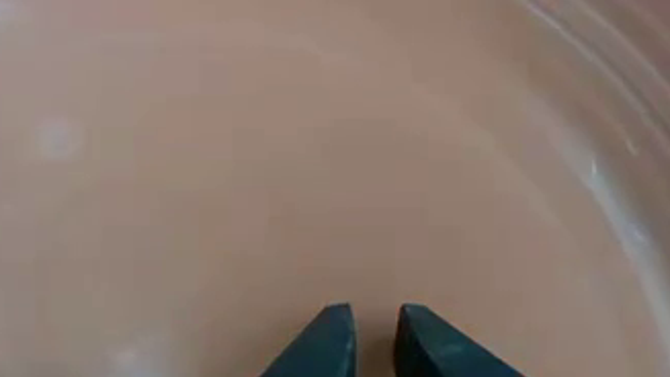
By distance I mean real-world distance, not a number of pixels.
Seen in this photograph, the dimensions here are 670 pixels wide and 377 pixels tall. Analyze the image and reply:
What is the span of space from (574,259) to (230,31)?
0.238ft

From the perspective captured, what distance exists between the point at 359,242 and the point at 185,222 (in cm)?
3.0

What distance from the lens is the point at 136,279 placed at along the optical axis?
110mm

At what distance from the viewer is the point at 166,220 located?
112 mm

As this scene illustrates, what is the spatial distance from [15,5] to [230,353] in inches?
2.75

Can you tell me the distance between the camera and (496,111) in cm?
12.2

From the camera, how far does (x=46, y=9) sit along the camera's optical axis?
0.117 metres

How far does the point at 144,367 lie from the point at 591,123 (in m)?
0.089

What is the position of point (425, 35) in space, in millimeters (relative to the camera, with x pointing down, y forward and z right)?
(-27, 122, 16)

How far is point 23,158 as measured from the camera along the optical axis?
4.36 inches

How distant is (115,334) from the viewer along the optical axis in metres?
0.108

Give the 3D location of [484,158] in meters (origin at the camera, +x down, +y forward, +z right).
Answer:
(-0.005, 0.120, 0.027)

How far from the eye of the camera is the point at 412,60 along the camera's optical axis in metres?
0.123

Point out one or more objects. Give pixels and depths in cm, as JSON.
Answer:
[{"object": "plate", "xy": [87, 111], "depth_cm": 11.4}]

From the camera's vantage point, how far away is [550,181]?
0.397 ft
